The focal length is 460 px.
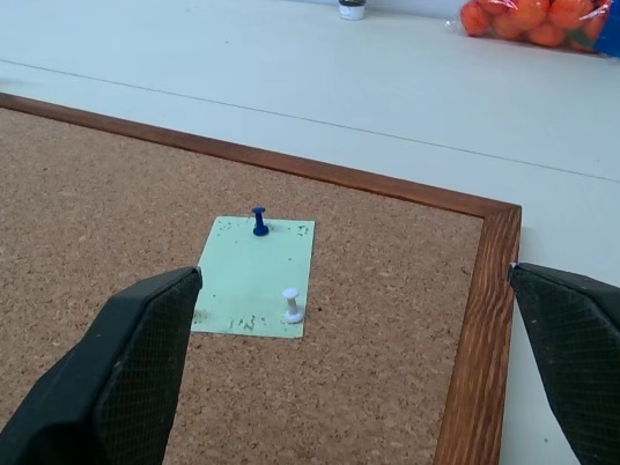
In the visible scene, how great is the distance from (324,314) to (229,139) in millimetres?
194

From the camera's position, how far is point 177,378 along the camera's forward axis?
0.09 metres

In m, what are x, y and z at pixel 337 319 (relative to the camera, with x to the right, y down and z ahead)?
(0.011, 0.035, 0.183)

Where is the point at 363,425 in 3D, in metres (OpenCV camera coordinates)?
(0.018, 0.063, 0.147)

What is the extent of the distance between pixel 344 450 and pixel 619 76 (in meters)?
0.52

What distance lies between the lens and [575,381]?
78 millimetres

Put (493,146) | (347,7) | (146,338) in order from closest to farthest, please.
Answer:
(146,338)
(493,146)
(347,7)

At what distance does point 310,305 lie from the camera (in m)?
0.19

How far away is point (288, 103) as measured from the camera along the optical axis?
0.40 m

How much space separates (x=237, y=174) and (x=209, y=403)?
0.15 meters

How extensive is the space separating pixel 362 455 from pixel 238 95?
1.114 ft

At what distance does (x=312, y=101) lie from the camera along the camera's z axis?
401 millimetres

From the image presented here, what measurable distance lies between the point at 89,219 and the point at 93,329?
18.5 cm

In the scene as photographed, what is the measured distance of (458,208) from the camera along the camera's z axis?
0.25 m

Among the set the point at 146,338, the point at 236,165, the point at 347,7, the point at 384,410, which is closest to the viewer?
the point at 146,338

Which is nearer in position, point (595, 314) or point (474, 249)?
point (595, 314)

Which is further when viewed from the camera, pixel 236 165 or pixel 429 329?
pixel 236 165

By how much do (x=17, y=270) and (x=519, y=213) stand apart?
0.819 feet

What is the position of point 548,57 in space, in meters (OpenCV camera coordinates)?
(0.278, -0.204, 0.525)

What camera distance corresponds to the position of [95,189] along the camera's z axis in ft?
0.84

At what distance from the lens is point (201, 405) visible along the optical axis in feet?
0.50

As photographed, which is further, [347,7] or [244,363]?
[347,7]

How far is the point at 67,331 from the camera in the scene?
175mm
